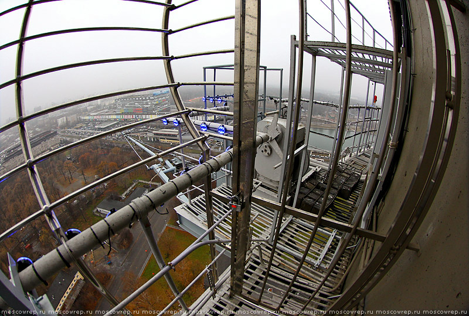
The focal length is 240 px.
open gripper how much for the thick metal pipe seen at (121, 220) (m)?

Approximately 0.11 meters

